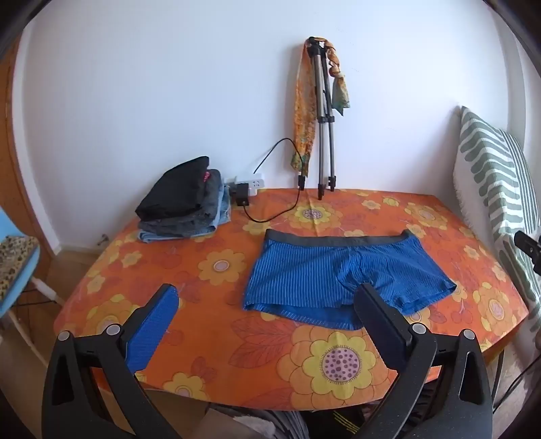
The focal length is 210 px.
> Report the depth value at point (x=219, y=178). (Unit: meters)
0.639
> Please give distance of point (x=319, y=326) from point (x=440, y=247). (Unit: meters)
0.405
> Who is nearer to the camera, point (x=117, y=320) or point (x=440, y=247)?
point (x=117, y=320)
> Give the depth of point (x=319, y=326) relative to the camera. (Unit: meters)
0.280
> How do point (x=132, y=321) and point (x=328, y=347) compare, which is closer to the camera?
point (x=132, y=321)
